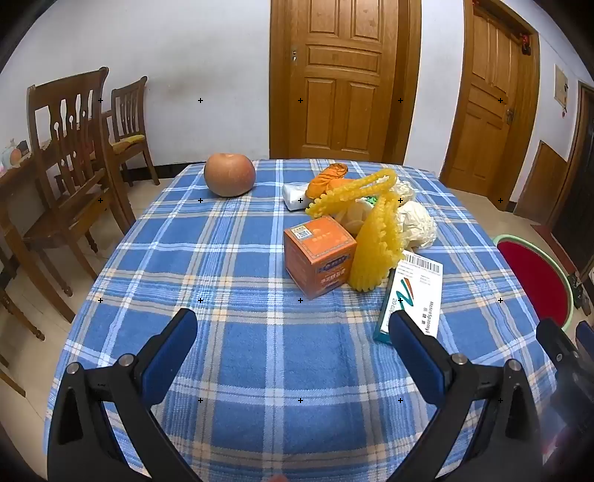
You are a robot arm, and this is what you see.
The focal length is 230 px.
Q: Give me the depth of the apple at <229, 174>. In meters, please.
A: 0.293 metres
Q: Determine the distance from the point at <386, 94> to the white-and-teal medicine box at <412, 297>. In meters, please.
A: 1.751 metres
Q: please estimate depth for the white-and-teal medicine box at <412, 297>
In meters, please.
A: 0.167 metres
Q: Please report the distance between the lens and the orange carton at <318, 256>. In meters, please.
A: 0.166 metres
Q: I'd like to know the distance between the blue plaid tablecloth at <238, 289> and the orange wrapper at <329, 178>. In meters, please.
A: 0.161 metres
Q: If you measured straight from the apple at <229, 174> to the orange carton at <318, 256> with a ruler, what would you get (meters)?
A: 0.195 metres
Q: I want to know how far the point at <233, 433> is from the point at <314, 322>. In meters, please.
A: 0.109 metres
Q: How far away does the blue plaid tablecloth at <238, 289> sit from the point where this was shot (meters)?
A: 0.201 metres
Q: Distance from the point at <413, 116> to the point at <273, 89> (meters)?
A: 0.964 metres
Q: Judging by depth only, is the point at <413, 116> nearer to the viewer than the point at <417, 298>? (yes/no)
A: no
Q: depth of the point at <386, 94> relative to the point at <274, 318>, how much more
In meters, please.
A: 1.149 metres
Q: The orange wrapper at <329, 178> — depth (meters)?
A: 0.259 metres
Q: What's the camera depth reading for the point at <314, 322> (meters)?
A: 0.178 metres
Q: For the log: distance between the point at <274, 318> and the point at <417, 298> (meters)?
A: 0.120 metres
